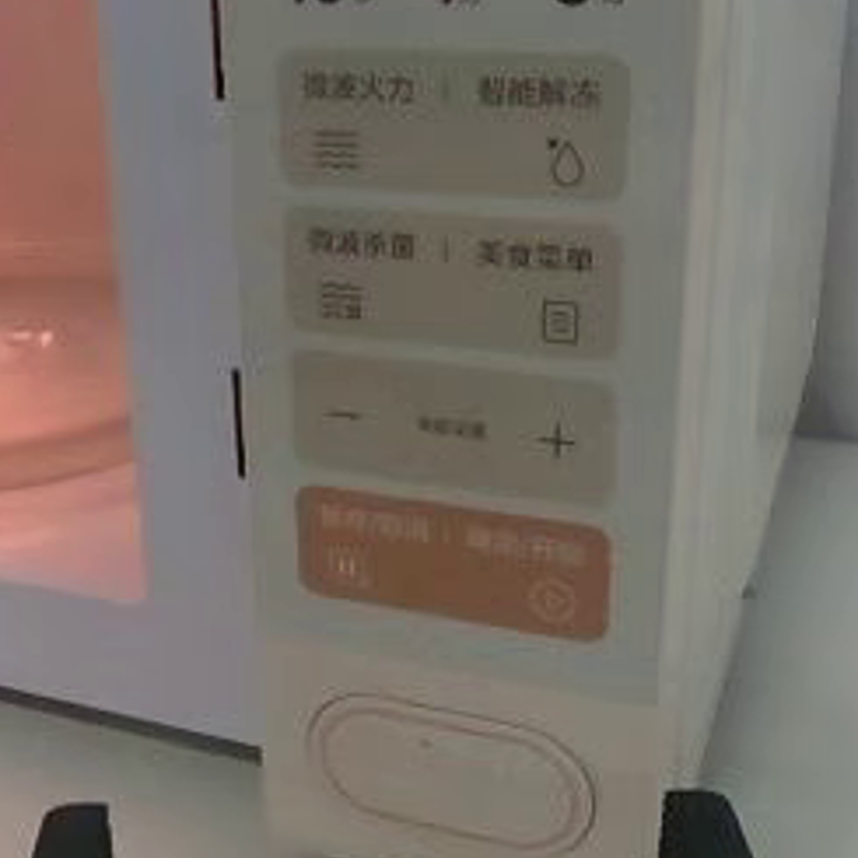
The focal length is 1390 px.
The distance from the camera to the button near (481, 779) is 263 mm.
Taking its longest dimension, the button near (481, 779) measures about 57 mm.
